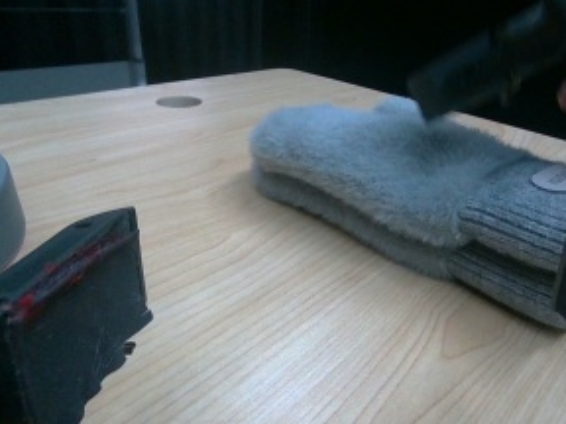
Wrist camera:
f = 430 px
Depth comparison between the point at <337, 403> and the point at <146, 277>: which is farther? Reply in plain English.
Ranking the point at <337, 403> and the point at <146, 277> by depth, the farther comes out as the point at <146, 277>.

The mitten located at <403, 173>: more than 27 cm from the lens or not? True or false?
False

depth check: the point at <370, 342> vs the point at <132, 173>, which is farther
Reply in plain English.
Out of the point at <370, 342> and the point at <132, 173>, the one further from the camera is the point at <132, 173>.

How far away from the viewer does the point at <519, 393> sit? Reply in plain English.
Measured from the camera, the point at <519, 393> is 15.6 cm away.

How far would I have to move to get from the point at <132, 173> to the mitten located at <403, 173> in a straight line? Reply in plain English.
Taking depth into account, the point at <132, 173> and the mitten located at <403, 173> are 19.8 cm apart.

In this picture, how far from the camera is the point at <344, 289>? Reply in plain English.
The distance from the camera to the point at <344, 289> is 20.8 cm.

